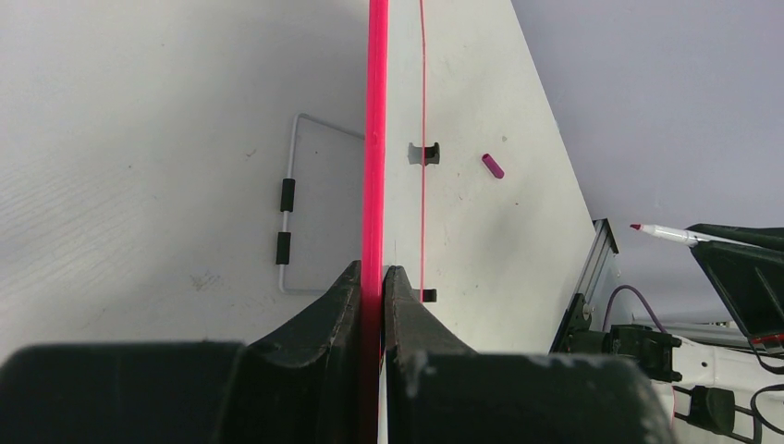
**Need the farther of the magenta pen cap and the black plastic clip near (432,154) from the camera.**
magenta pen cap

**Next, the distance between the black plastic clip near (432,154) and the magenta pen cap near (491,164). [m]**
0.138

